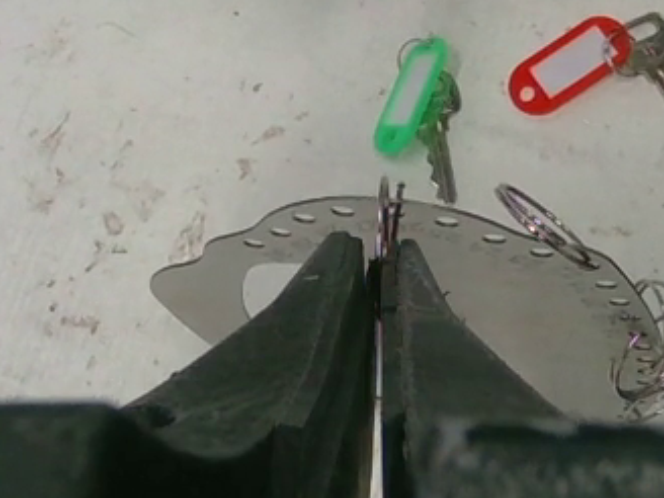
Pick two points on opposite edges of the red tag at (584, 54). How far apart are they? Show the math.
True size ≈ 4.9 cm
Edge pixels: (513, 102), (624, 28)
Apparent size = √((624 - 513)² + (102 - 28)²) = 133 px
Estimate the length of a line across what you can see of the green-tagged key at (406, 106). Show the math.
True size ≈ 4.9 cm
Edge pixels: (389, 154), (432, 36)
Apparent size = √((432 - 389)² + (154 - 36)²) = 126 px
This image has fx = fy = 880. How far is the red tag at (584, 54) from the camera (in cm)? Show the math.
Depth = focal length · true size / apparent size = 880 · 4.9 / 133 = 32.4 cm
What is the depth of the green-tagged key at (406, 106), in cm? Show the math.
Depth = focal length · true size / apparent size = 880 · 4.9 / 126 = 34.2 cm
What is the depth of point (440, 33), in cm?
34.1
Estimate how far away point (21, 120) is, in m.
0.356
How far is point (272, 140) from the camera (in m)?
0.338
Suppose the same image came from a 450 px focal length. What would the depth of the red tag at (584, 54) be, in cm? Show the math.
Depth = focal length · true size / apparent size = 450 · 4.9 / 133 = 16.6 cm
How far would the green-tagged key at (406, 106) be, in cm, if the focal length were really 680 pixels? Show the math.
Depth = focal length · true size / apparent size = 680 · 4.9 / 126 = 26.4 cm
